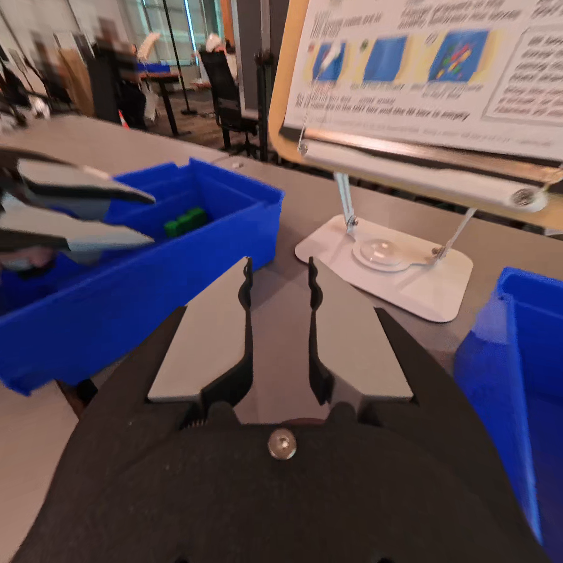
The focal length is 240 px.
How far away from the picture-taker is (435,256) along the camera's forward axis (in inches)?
13.23

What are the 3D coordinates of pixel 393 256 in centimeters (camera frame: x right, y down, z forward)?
(16.2, -3.6, 34.1)

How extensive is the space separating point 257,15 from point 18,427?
920 millimetres

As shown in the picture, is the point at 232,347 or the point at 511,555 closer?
the point at 511,555

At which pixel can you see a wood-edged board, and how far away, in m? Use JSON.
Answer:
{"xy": [426, 76], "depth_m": 0.194}

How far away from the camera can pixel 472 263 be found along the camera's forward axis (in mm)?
340

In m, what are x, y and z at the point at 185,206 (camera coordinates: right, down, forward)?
(-0.165, -0.129, 0.408)

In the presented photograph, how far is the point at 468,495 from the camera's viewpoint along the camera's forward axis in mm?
43

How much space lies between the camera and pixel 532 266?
340 millimetres

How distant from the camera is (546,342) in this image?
195 millimetres

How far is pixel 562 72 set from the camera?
154 mm

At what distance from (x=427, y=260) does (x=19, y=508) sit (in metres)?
0.464

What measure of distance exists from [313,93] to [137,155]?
0.703 metres

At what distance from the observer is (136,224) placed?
36.2 cm

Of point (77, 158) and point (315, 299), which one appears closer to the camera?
point (315, 299)

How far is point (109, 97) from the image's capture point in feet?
5.268

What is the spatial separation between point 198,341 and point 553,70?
27.2 centimetres

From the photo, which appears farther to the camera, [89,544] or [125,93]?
[125,93]
